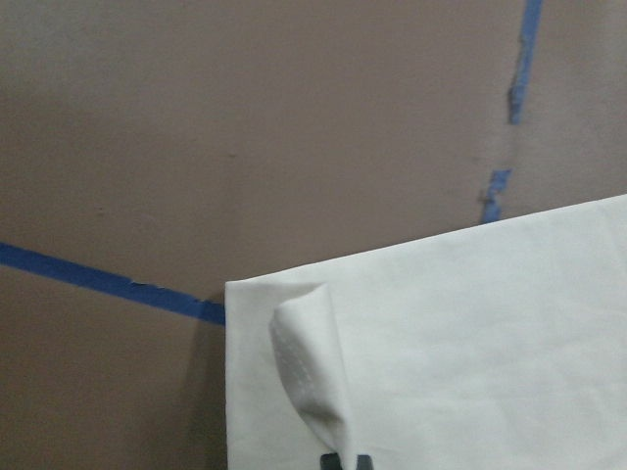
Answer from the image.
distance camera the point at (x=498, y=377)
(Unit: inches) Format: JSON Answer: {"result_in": 9.0}
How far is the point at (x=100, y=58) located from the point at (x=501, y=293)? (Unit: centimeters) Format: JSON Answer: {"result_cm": 24.8}
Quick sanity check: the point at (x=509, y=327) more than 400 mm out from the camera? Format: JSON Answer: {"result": false}
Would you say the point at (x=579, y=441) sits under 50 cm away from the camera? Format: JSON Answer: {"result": true}
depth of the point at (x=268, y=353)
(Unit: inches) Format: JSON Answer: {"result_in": 8.7}
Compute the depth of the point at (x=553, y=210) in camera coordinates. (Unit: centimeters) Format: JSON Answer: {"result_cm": 25.0}
